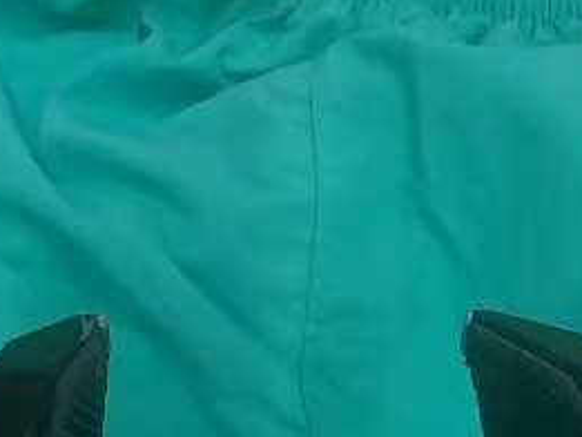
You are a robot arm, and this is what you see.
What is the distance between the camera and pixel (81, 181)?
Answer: It's 20.0 cm away.
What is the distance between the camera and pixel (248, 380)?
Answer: It's 17.1 cm away.
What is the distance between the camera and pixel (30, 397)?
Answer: It's 7.4 cm away.
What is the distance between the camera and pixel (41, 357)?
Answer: It's 8.2 cm away.
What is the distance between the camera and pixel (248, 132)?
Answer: It's 20.6 cm away.
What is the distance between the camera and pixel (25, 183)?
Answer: It's 19.6 cm away.
